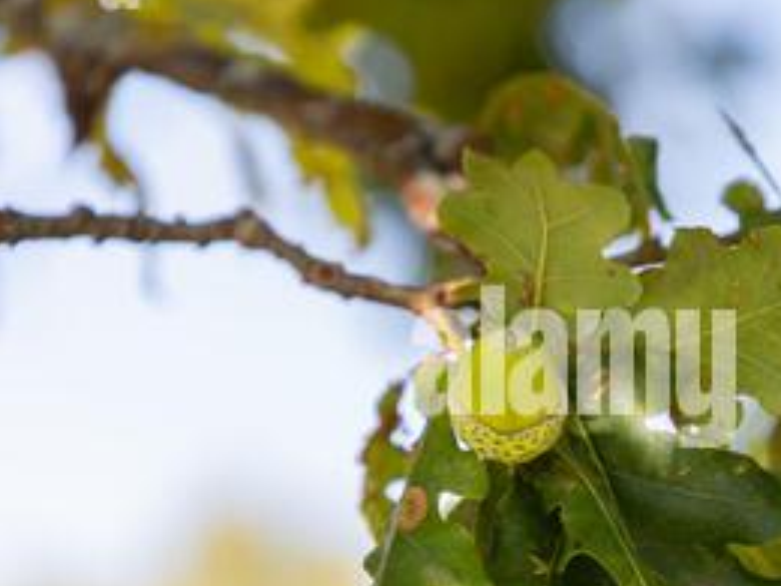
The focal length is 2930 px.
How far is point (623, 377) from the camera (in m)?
0.504
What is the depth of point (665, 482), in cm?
49.8
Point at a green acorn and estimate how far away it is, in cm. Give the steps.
Pixel: (506, 401)
Endpoints: (479, 341), (533, 458)
Size in pixels = √((533 − 479)² + (458 − 341)²) = 129 px
Actual size ≈ 2.1 cm
Depth = focal length × actual size / size in pixels = 2930 × 2.1 / 129 = 47.7 cm
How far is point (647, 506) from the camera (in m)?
0.497
